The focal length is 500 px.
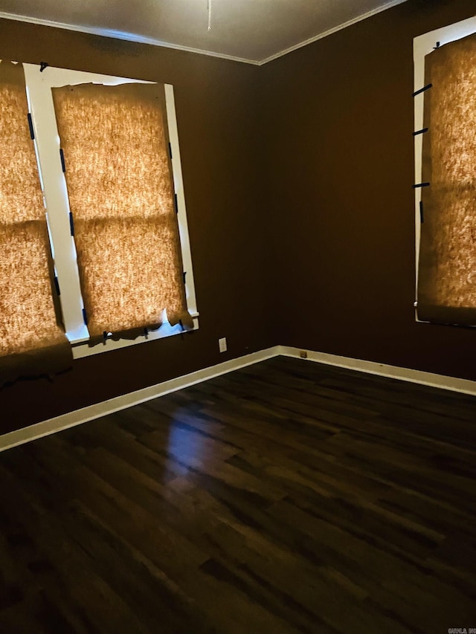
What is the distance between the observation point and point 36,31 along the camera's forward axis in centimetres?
307

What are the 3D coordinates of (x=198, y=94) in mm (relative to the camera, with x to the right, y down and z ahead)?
(-306, -1747, 3895)

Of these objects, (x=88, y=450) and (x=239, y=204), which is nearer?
(x=88, y=450)

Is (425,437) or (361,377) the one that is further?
(361,377)

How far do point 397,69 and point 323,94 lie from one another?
64 centimetres

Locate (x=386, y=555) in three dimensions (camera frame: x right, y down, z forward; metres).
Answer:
(0.56, 0.90, 1.87)

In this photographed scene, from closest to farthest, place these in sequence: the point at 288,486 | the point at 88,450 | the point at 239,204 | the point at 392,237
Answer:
1. the point at 288,486
2. the point at 88,450
3. the point at 392,237
4. the point at 239,204

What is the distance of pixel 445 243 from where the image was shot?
3238mm

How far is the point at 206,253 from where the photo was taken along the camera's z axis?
13.3 feet

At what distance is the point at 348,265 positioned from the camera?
12.9 ft

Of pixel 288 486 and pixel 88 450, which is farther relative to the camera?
pixel 88 450

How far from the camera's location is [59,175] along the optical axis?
320 cm

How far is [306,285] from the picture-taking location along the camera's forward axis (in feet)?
14.1

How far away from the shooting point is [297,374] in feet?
13.3

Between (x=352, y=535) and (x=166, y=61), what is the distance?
339 cm

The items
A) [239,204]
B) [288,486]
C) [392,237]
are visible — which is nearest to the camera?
[288,486]

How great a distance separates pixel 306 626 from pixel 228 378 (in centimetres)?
259

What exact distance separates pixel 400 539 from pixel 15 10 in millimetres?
3428

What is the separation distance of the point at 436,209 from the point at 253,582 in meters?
2.53

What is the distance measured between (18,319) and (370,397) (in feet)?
7.74

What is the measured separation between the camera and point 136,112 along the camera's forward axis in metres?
3.48

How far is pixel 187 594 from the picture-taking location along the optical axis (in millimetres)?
1773

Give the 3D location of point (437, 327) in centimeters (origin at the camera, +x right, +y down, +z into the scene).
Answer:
(138, 7, 344)
